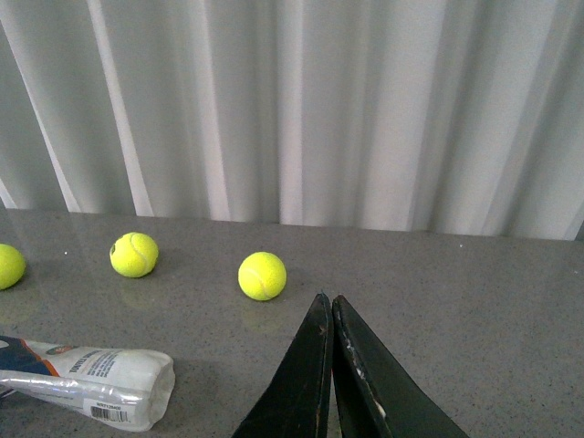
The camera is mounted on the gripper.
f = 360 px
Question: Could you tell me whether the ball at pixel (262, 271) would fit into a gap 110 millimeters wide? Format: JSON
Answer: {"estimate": true}

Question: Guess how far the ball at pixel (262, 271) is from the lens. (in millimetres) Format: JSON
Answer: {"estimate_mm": 498}

